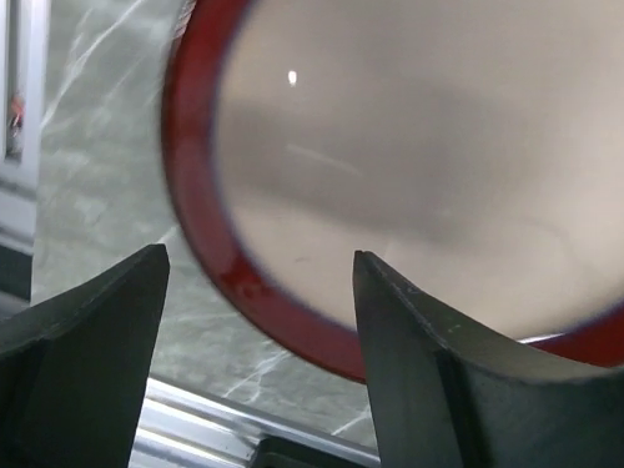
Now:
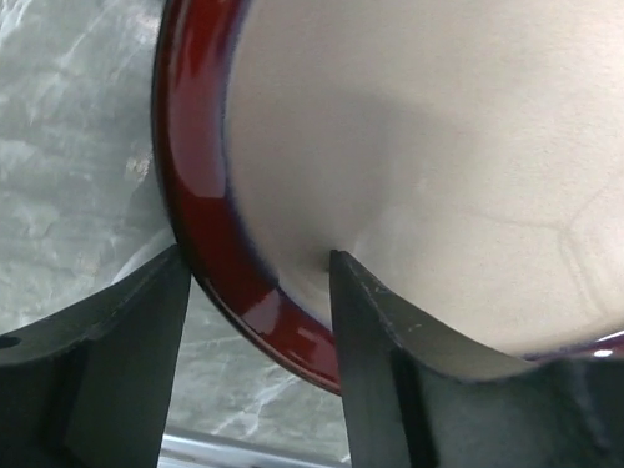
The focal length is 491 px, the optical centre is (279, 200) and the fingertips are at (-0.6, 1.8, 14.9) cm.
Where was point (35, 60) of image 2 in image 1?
[90, 97]
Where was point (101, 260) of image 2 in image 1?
[134, 243]
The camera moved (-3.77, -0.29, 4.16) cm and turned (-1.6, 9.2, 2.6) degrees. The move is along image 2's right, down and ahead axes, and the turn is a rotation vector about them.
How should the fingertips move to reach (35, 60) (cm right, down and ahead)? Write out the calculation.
Same point in image 1: (90, 97)
Lens distortion: small
Corrected for the turn = (90, 97) rotated by (1.6, -9.2, -2.6) degrees = (-14, 85)
Shift in x = -14 − 35 = -49 px
Pixels from centre = -14 − 279 = -293 px
Depth = (focal length × move right − pixels from centre × move ahead) ÷ shift = (491 × (-3.77) − (-293) × 4.16) ÷ (-49) = (-1851.07 − (-1218.88)) ÷ (-49) = -632.19 ÷ (-49) = 12.9 cm
Right of the camera = (x − centre x) × depth ÷ focal length = (35 − 279) × 12.9 ÷ 491 = -6.4 cm
Down from the camera = (y − centre y) × depth ÷ focal length = (60 − 200) × 12.9 ÷ 491 = -3.7 cm
Offset = (right, down, depth) − fingertips = (-6.4, -3.7, 12.9) − (-0.6, 1.8, 14.9) = (-5.8, -5.5, -2.0) cm
Would the fingertips close on that exact spot? no
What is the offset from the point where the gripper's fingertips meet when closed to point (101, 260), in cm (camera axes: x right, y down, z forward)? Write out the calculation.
Same point in image 1: (134, 243)
Lens distortion: small
Corrected for the turn = (134, 243) rotated by (1.6, -9.2, -2.6) degrees = (46, 240)
Shift in x = 46 − 101 = -55 px
Pixels from centre = 46 − 279 = -233 px
Depth = (focal length × move right − pixels from centre × move ahead) ÷ shift = (491 × (-3.77) − (-233) × 4.16) ÷ (-55) = (-1851.07 − (-969.28)) ÷ (-55) = -881.79 ÷ (-55) = 16.0 cm
Right of the camera = (x − centre x) × depth ÷ focal length = (101 − 279) × 16.0 ÷ 491 = -5.8 cm
Down from the camera = (y − centre y) × depth ÷ focal length = (260 − 200) × 16.0 ÷ 491 = 2.0 cm
Offset = (right, down, depth) − fingertips = (-5.8, 2.0, 16.0) − (-0.6, 1.8, 14.9) = (-5.2, 0.2, 1.1) cm
Would the fingertips close on that exact spot? no
